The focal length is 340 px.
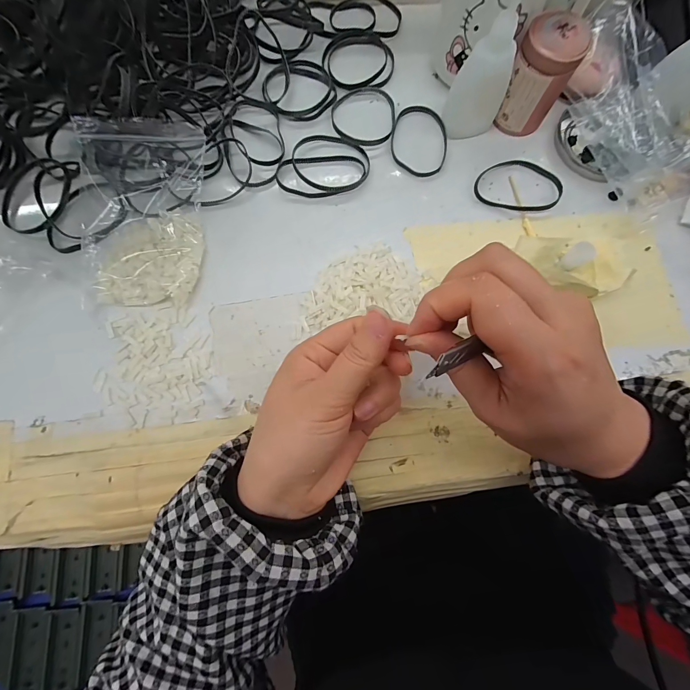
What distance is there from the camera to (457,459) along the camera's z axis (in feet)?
0.765

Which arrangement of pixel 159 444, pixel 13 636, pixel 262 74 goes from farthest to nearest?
1. pixel 13 636
2. pixel 262 74
3. pixel 159 444

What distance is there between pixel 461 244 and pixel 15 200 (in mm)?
367

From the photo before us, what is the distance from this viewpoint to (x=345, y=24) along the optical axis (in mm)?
314

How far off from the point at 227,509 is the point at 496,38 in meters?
0.335

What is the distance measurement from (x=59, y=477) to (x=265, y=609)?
0.538 ft

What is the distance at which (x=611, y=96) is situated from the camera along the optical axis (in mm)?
273

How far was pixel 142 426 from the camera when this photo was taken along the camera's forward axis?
236 millimetres

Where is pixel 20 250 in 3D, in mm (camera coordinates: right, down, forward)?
(-241, -70, 249)

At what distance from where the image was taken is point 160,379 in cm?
24.3

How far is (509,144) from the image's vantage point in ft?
0.964

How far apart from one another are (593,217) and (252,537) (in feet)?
1.091

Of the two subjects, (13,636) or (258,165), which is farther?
(13,636)

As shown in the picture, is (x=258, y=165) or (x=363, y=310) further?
(x=258, y=165)

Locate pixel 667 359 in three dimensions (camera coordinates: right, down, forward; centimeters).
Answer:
(24.0, 1.1, 24.9)

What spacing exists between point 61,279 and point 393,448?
28.1cm

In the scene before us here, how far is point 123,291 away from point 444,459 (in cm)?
26.5

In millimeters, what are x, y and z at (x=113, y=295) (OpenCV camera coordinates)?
(-175, -37, 253)

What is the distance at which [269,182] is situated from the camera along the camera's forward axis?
0.907 feet

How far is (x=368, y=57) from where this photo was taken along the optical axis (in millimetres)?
302

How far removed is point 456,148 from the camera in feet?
0.943

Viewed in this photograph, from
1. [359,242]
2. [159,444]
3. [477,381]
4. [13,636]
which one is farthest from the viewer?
[13,636]

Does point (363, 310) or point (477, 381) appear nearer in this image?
point (477, 381)
